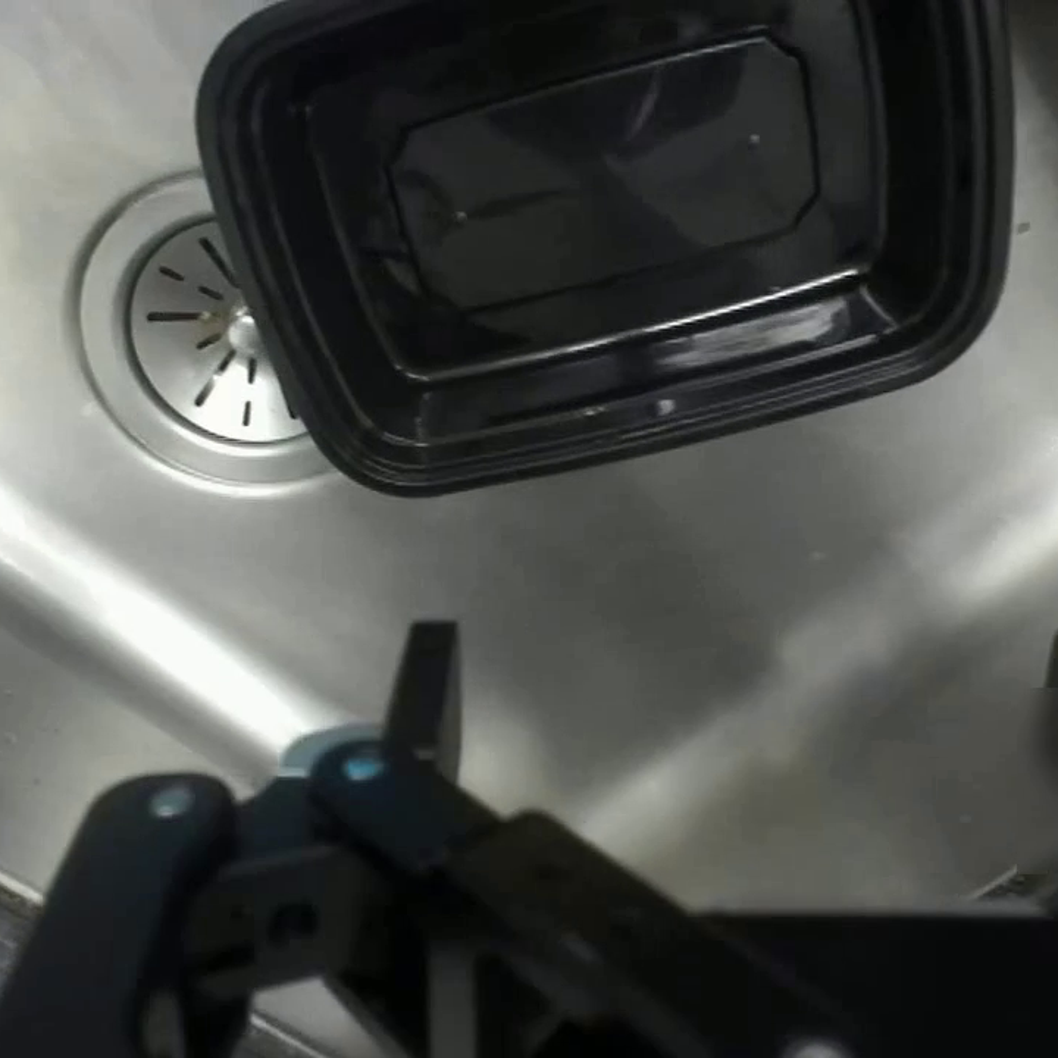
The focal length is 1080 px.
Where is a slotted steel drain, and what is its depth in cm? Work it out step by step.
Location: (178, 362)
Opposite edges: (117, 215), (235, 483)
Span in the image = √((235 − 117)² + (483 − 215)²) = 293 px
True span ≈ 9.9 cm
Distance from the camera = focal length × true span ÷ span in the image = 1080 × 9.9 ÷ 293 = 36.5 cm
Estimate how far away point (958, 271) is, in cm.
32.4
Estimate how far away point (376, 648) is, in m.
0.434
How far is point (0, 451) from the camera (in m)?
0.385
